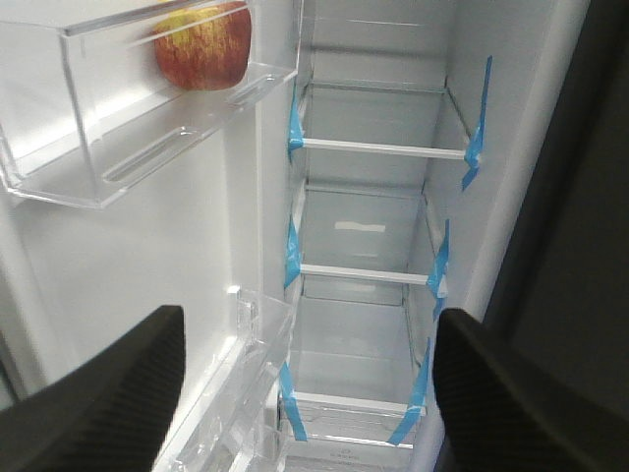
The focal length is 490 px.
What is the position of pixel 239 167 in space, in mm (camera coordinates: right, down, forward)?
(-84, -58, 546)

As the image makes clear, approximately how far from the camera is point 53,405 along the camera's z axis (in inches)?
3.05

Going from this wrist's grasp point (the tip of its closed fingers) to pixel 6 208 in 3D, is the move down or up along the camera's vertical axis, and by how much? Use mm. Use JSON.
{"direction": "up", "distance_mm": 34}

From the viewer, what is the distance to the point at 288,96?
0.728m

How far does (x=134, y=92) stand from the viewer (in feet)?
0.958

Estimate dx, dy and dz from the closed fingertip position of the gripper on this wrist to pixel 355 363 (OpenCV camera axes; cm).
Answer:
(10.6, 34.0, 112.1)

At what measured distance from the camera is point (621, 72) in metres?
0.476

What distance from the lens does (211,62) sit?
310 millimetres

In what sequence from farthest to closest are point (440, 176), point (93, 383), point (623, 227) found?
point (440, 176)
point (623, 227)
point (93, 383)

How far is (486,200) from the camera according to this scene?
67.6 cm

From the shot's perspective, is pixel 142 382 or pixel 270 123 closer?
pixel 142 382

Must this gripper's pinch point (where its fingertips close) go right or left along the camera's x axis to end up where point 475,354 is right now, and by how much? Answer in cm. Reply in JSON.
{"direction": "right", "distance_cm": 3.1}

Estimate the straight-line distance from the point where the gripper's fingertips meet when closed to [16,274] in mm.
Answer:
143

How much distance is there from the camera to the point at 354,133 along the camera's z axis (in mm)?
1052

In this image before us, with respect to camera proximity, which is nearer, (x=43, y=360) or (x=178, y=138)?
(x=43, y=360)

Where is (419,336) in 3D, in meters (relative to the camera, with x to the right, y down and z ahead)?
(0.218, 0.243, 1.003)

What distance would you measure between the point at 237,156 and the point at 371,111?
1.810ft

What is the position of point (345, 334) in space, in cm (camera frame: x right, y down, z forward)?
(8.1, 29.6, 123.7)

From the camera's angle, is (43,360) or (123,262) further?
(123,262)

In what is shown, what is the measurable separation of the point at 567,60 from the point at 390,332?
0.823 meters

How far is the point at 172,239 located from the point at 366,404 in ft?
2.171

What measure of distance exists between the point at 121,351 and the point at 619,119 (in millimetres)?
544

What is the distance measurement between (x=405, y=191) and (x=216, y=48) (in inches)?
33.37

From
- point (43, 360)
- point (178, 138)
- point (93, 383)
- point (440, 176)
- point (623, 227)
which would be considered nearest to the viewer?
point (93, 383)

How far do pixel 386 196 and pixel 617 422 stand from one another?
1059 millimetres

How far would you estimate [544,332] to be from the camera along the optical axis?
0.640m

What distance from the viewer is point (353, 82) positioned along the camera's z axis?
3.273 ft
